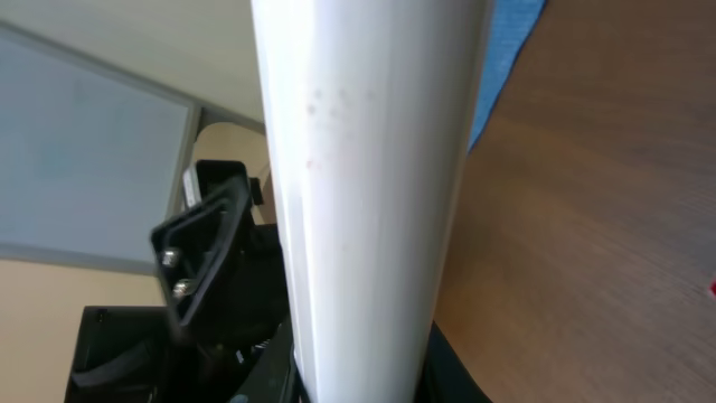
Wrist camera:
**Which is at a greater distance from the camera, point 655,43 or point 112,53?**
point 112,53

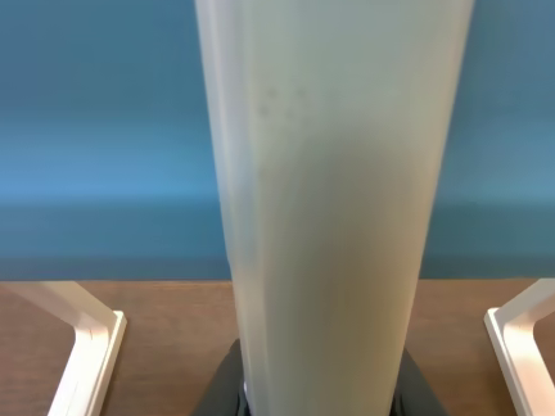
**Which is at a greater distance from the camera, point 305,315 or point 145,366?**
point 145,366

